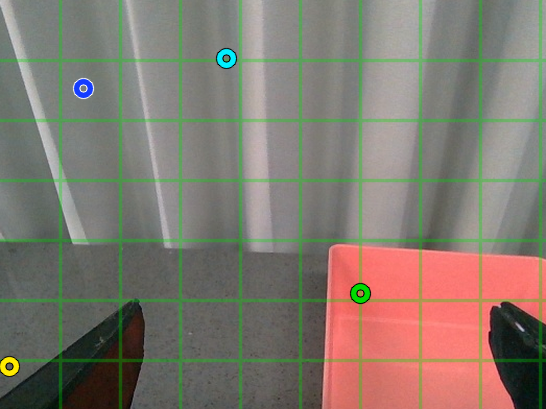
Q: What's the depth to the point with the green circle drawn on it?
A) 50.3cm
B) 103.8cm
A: A
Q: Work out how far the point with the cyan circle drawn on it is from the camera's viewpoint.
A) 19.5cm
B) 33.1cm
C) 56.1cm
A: C
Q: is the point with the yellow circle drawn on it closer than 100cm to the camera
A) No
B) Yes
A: B
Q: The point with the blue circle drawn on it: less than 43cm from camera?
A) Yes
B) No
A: B
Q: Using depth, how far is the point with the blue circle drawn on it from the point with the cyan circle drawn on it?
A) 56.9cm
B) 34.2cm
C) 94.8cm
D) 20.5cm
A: D
